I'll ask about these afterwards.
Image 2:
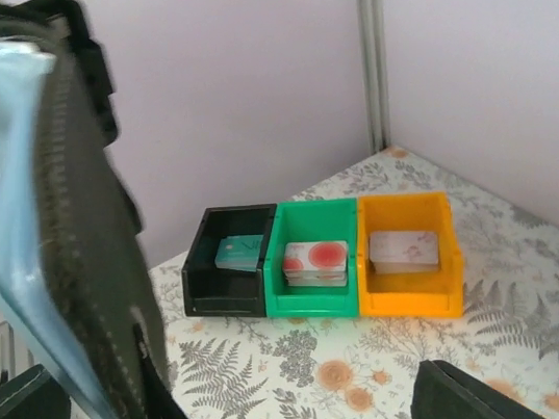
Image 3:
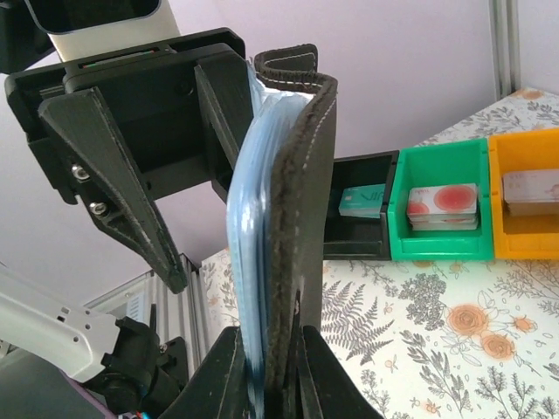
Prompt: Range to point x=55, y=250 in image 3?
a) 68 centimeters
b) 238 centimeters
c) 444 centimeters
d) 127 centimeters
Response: a)

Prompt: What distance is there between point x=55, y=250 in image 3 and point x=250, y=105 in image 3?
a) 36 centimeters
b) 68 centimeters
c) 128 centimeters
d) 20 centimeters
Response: b)

